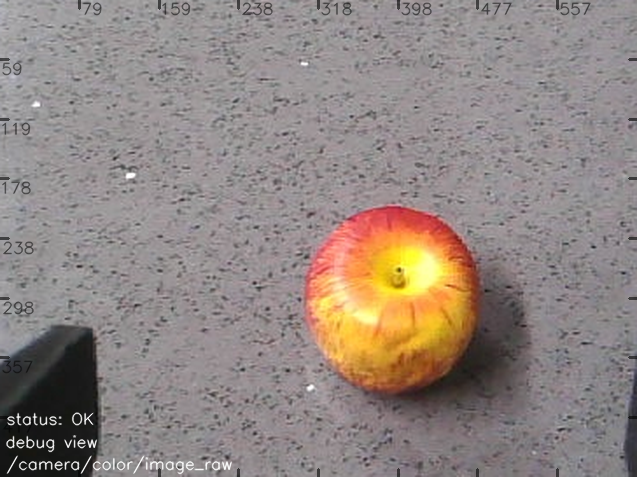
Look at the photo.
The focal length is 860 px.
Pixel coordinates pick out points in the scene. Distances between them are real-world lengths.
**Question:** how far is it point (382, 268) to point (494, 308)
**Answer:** 0.083 m

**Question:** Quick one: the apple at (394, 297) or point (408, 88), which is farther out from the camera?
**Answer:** point (408, 88)

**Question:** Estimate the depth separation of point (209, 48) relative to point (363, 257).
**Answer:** 0.130 m

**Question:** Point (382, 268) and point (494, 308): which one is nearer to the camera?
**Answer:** point (382, 268)

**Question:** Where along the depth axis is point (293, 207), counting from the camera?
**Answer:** 0.430 m

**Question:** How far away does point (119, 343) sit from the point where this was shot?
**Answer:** 0.398 m

